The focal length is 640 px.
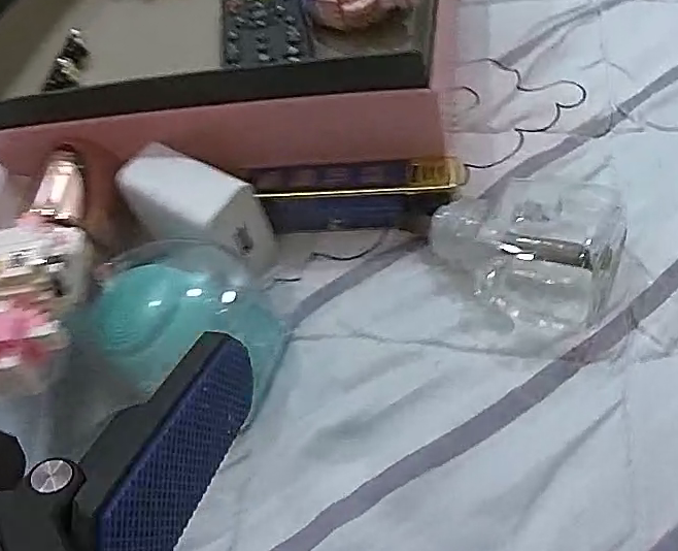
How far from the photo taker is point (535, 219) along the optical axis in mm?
201

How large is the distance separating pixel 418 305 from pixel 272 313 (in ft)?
0.15

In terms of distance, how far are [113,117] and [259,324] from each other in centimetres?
9.5

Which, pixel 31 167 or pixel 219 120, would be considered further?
pixel 31 167

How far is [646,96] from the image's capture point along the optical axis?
0.23m

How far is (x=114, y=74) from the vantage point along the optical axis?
0.32 metres

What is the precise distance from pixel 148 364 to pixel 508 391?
4.14 inches

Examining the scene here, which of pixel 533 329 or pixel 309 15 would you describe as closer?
pixel 533 329

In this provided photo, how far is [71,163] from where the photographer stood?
0.23 meters

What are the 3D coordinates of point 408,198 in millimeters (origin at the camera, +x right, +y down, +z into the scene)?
(23, -25, 210)

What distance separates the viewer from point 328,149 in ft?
0.71

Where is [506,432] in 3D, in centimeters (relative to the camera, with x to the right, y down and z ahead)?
(4.3, 4.4, 16.6)

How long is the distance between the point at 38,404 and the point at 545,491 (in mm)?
150

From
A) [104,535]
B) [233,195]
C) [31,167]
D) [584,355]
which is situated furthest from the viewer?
[31,167]

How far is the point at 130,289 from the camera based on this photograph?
0.645 ft

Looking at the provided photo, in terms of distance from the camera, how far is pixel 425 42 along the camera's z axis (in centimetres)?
19.0

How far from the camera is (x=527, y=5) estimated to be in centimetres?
27.8

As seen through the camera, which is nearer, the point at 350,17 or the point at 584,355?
the point at 584,355

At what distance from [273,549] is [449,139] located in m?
0.15

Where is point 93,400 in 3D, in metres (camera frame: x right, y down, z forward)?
(-0.086, 0.045, 0.207)

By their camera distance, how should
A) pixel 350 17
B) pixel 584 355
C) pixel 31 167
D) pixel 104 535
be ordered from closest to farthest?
1. pixel 104 535
2. pixel 584 355
3. pixel 31 167
4. pixel 350 17

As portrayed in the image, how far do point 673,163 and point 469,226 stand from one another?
82 millimetres

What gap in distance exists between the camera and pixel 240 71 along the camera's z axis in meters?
0.20
